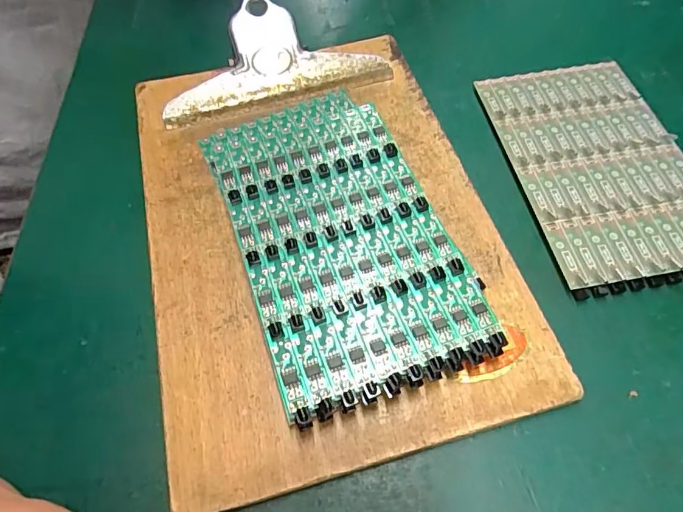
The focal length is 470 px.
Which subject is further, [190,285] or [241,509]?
[190,285]

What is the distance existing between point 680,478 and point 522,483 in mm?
52

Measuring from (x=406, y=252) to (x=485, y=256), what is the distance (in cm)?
3.6

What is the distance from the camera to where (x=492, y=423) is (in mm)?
160

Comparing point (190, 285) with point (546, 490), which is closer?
point (546, 490)

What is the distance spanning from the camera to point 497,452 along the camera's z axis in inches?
6.32

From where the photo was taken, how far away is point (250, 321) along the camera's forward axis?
0.184 meters

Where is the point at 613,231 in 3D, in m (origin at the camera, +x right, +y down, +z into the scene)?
(0.117, -0.011, 0.198)

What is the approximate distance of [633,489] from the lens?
15.2 centimetres

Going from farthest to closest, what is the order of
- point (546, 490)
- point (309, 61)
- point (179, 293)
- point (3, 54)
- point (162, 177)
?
point (3, 54), point (309, 61), point (162, 177), point (179, 293), point (546, 490)

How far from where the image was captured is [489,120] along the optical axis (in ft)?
0.782

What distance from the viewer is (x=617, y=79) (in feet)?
0.819

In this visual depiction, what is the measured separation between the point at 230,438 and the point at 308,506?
0.112 ft

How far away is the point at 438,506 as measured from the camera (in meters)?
0.152

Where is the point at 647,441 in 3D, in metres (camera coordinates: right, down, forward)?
(0.106, 0.064, 0.159)

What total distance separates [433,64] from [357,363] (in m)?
0.191

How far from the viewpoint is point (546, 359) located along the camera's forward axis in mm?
170

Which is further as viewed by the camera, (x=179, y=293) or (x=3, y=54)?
(x=3, y=54)

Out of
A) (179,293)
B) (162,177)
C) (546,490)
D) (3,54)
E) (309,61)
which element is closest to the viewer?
(546,490)

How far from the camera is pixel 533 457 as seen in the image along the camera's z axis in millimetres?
159

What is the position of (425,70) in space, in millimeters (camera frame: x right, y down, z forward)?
(49, -108, 271)

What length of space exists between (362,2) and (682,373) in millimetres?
273

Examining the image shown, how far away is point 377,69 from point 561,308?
0.154 metres
